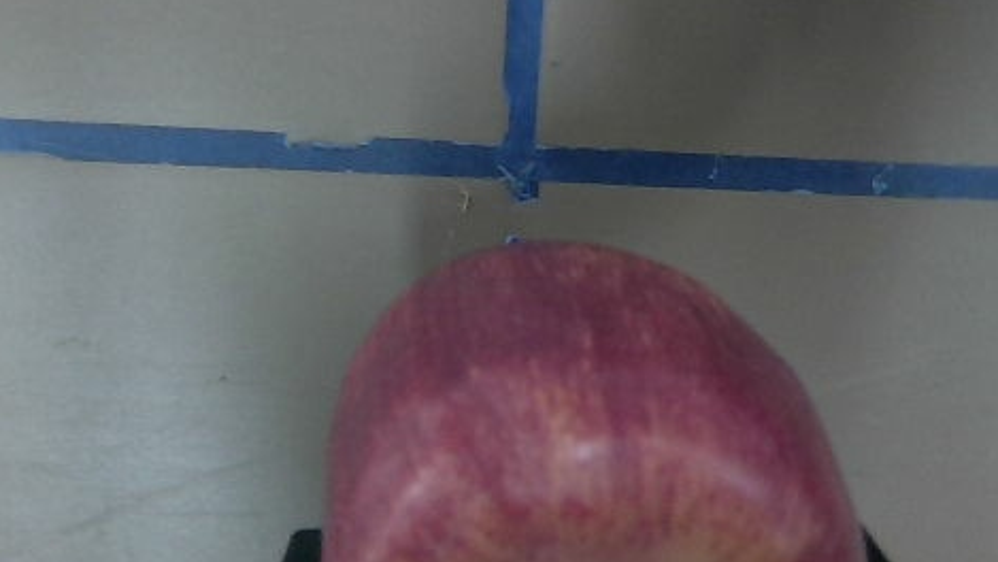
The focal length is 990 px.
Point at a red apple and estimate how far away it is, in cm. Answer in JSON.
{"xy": [592, 518], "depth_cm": 11.8}
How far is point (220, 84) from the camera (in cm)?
26.0
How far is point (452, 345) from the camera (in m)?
0.137
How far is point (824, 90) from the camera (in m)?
0.278
